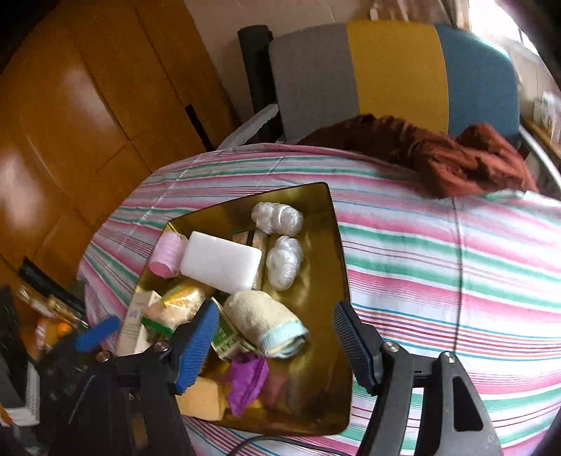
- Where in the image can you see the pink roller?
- (168, 256)
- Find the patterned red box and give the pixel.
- No patterned red box in view, so I can't say.
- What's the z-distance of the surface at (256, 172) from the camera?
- 0.446 metres
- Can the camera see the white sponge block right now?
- yes
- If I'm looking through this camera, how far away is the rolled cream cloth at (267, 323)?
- 0.170 metres
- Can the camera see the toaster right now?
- no
